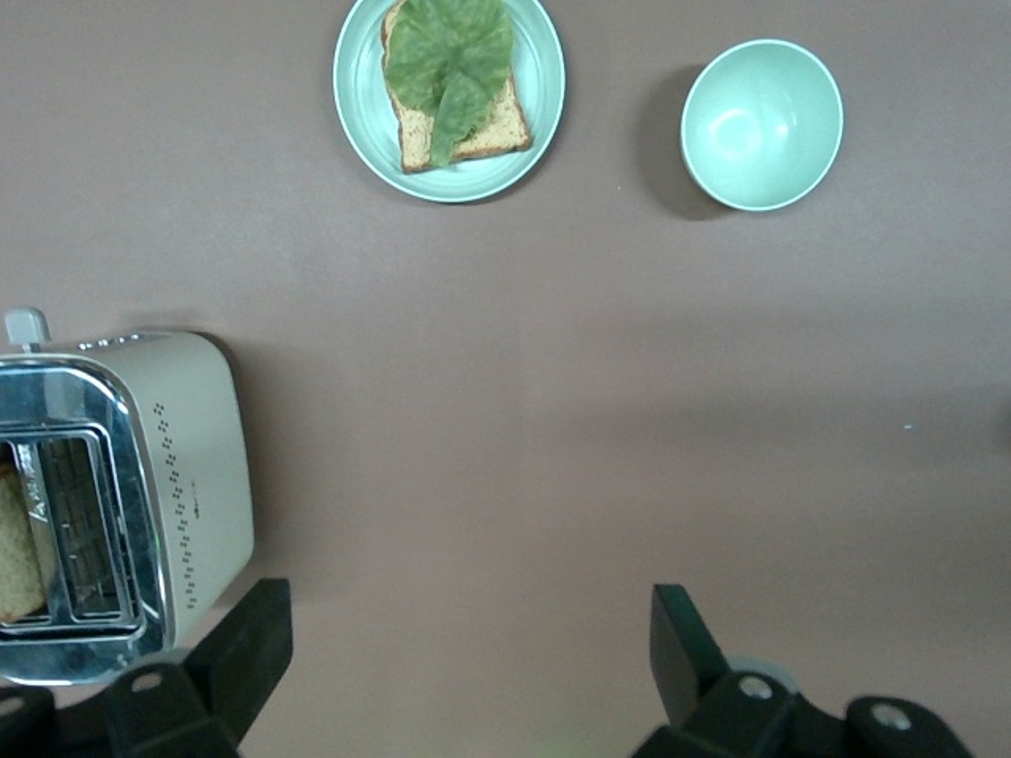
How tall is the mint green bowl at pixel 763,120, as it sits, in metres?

0.048 m

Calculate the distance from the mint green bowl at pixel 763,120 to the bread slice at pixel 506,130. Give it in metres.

0.230 m

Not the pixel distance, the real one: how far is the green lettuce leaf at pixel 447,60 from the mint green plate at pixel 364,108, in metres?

0.084 m

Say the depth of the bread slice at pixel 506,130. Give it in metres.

0.529 m

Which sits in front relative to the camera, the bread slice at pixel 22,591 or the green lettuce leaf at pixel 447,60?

the bread slice

